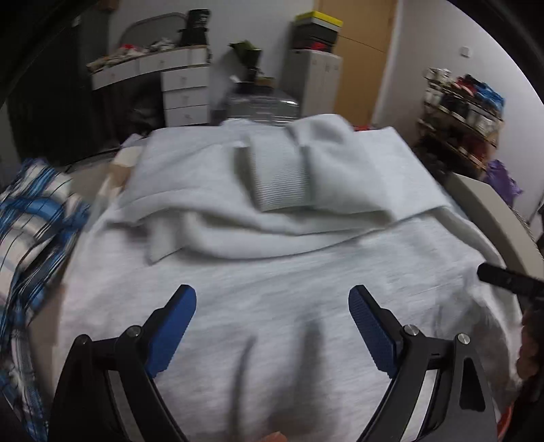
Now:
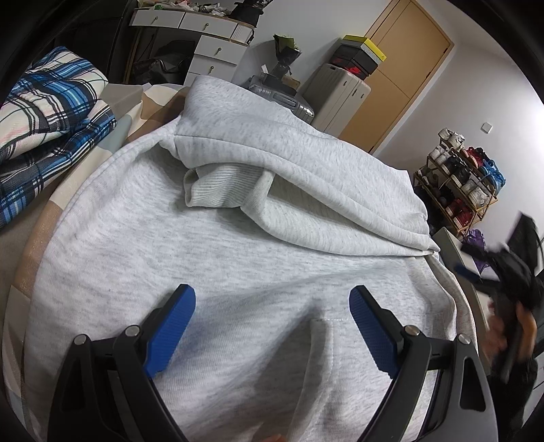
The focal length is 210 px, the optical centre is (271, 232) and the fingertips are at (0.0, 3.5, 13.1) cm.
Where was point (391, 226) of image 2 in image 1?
[376, 199]
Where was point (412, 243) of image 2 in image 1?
[411, 207]
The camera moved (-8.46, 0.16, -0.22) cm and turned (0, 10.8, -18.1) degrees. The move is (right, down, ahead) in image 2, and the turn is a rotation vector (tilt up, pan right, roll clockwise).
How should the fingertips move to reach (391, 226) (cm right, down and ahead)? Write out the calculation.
Same point in image 1: (376, 199)
Lens distortion: too large to triangulate
Estimated depth: about 25.2 cm
Right of the camera: about 16.2 cm
Down from the camera: about -0.7 cm
Offset = (right, down, depth) - fingertips = (16.2, -0.7, 25.2) - (0.0, 3.5, 13.1) = (16.2, -4.2, 12.1) cm
Between the fingers? no
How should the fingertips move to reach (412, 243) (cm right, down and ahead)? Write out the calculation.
Same point in image 1: (411, 207)
Lens distortion: too large to triangulate
Estimated depth: about 27.6 cm
Right of the camera: about 22.1 cm
Down from the camera: about 1.8 cm
Offset = (right, down, depth) - fingertips = (22.1, 1.8, 27.6) - (0.0, 3.5, 13.1) = (22.1, -1.7, 14.5) cm
Between the fingers? no
